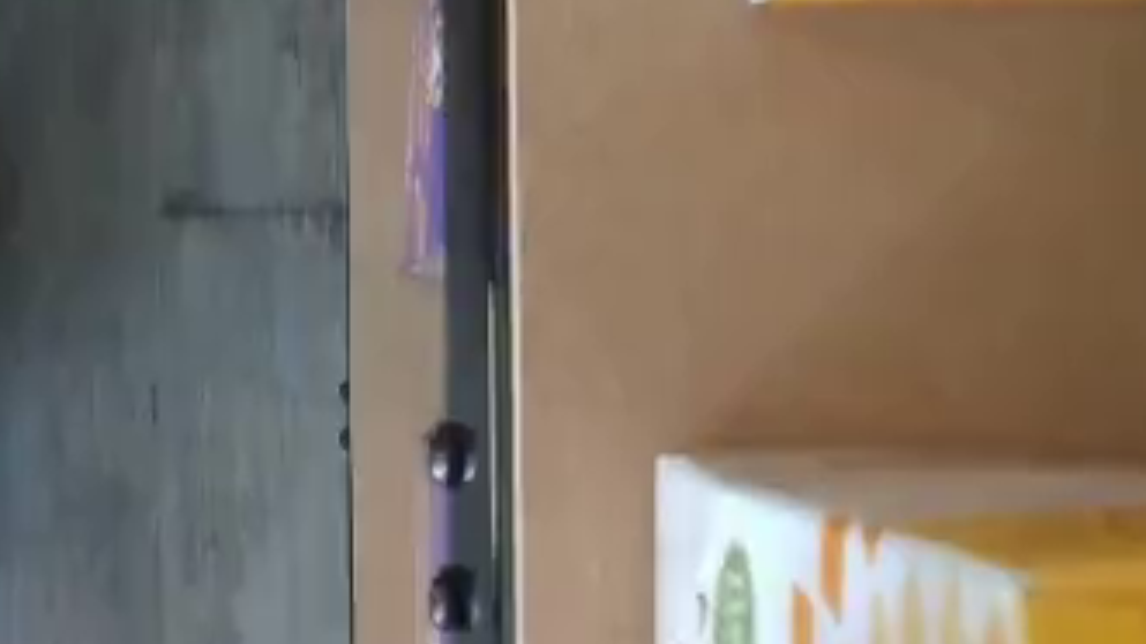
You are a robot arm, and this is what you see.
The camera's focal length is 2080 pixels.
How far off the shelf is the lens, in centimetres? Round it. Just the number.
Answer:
25
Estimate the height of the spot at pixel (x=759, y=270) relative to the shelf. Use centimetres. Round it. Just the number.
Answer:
0
